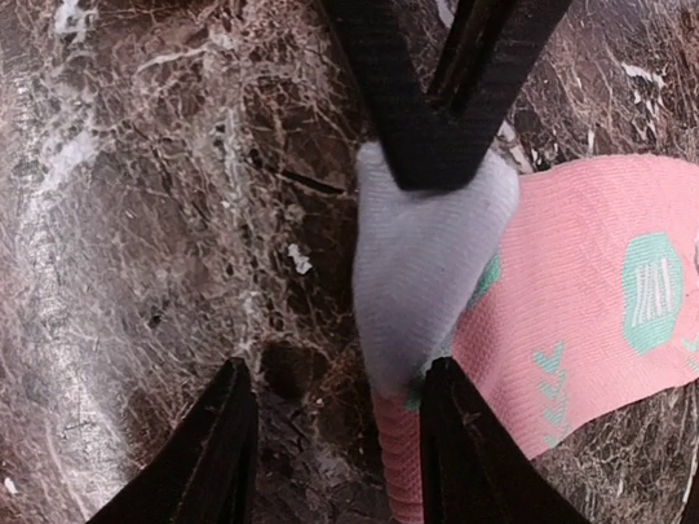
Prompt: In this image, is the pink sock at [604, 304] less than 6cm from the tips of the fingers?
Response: No.

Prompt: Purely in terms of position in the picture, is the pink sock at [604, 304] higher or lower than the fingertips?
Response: Higher.

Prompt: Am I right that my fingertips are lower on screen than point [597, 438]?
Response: No.

